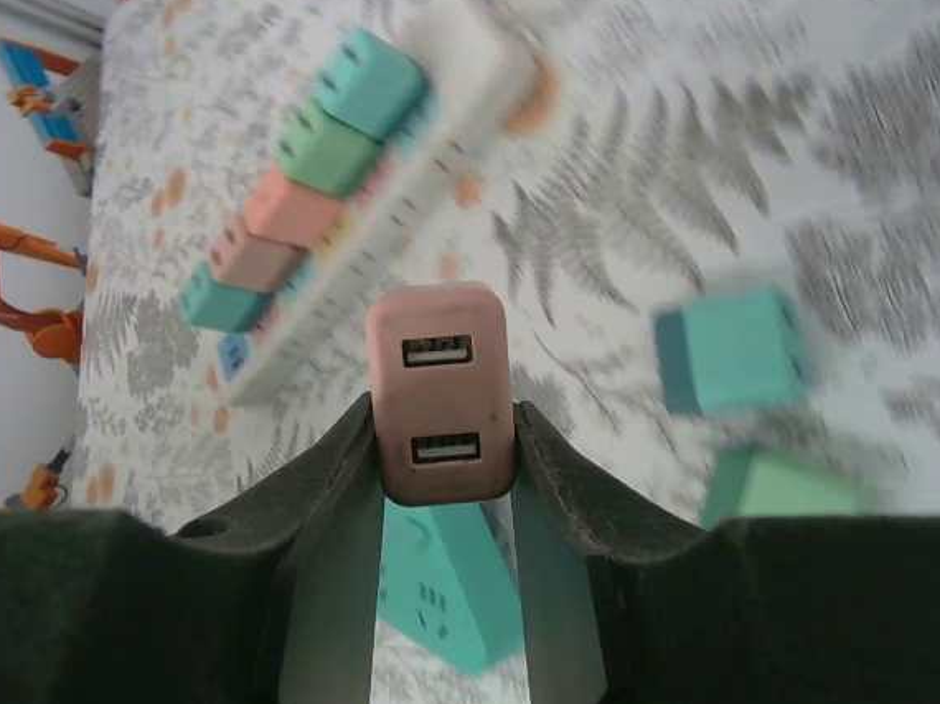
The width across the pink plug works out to 25 millimetres.
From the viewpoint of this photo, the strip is 316 millimetres away.
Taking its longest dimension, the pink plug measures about 40 millimetres.
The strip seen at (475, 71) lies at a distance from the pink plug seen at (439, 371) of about 241 millimetres.
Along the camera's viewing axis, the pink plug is 114 millimetres out.
